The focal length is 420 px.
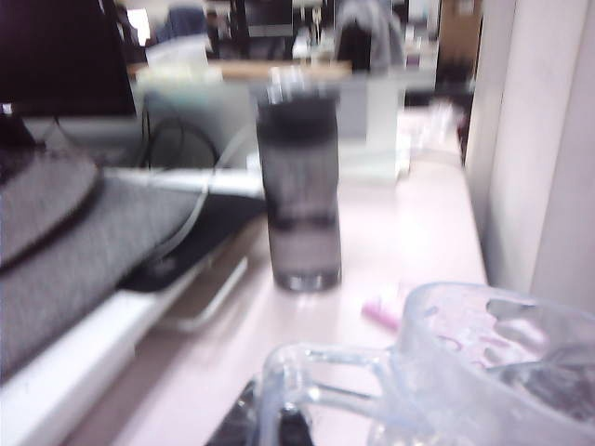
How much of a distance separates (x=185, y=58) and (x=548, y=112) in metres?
0.580

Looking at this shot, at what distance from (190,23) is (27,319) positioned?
321.5cm

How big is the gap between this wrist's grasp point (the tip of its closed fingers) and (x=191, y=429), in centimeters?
21.7

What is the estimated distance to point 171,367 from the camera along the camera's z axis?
1.084 feet

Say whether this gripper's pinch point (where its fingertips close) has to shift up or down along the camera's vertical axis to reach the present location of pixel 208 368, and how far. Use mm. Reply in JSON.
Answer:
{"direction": "down", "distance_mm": 74}

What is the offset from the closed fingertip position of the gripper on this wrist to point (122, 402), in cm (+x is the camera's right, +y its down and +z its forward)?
(-12.1, 8.9, 20.7)

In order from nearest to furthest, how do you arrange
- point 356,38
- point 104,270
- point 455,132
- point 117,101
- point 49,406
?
1. point 49,406
2. point 104,270
3. point 117,101
4. point 455,132
5. point 356,38

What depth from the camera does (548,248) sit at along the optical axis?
349 millimetres

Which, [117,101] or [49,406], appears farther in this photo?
[117,101]

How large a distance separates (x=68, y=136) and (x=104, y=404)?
1.812 ft

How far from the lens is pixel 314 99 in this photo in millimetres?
330

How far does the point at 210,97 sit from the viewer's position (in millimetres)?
675

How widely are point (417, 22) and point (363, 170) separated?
14.995 feet

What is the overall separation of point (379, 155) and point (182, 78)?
13.56 inches

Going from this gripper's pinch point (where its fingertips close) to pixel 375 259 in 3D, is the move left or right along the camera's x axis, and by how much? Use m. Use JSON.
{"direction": "right", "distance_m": 0.086}

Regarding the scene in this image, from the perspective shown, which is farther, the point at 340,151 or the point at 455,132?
the point at 455,132

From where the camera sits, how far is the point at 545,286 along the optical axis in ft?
1.192

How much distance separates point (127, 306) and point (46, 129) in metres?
0.543

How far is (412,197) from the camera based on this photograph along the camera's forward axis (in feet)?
2.015

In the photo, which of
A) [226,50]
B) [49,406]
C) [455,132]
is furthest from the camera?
[226,50]

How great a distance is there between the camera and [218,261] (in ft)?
1.562

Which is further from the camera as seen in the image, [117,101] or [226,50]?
[226,50]

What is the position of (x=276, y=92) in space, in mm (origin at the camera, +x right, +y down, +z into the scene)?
(-23, -105, 337)

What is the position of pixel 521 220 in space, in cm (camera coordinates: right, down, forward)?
(21.8, -0.4, 42.9)

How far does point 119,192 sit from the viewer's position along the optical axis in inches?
16.97

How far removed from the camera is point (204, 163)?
0.659m

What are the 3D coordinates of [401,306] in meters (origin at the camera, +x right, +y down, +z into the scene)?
(0.084, 0.072, 0.368)
